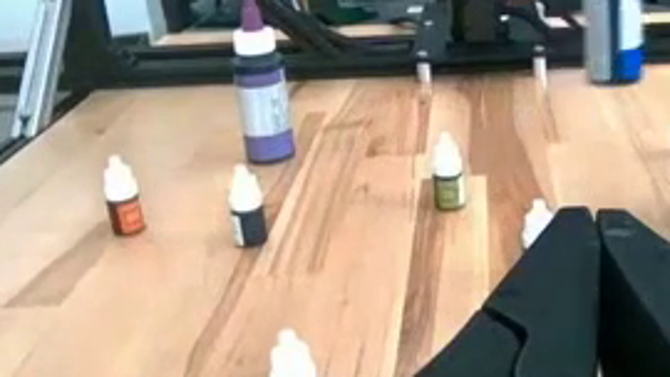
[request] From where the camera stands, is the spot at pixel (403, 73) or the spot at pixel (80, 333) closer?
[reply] The spot at pixel (80, 333)
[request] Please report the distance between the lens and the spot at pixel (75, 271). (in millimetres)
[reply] 509 millimeters
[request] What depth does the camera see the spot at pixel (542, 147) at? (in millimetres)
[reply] 577 millimeters
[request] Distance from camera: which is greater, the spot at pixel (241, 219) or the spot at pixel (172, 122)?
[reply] The spot at pixel (172, 122)
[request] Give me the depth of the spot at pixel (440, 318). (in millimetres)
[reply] 414 millimeters
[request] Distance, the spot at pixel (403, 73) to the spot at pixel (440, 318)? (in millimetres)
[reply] 391 millimeters
